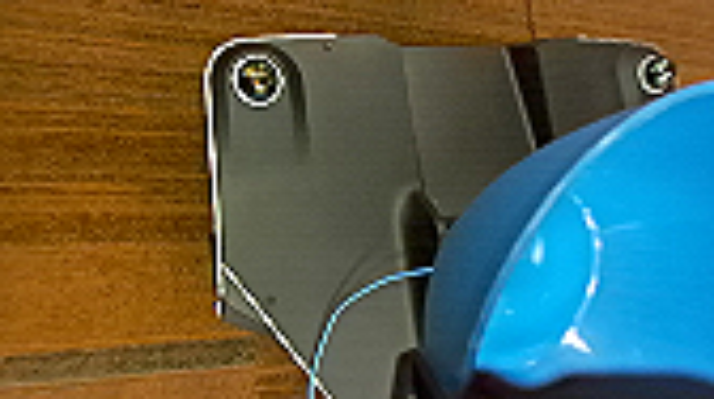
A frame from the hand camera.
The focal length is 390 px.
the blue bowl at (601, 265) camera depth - 6.8 inches
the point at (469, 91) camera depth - 20.9 inches
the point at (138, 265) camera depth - 25.5 inches
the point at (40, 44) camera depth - 24.5 inches
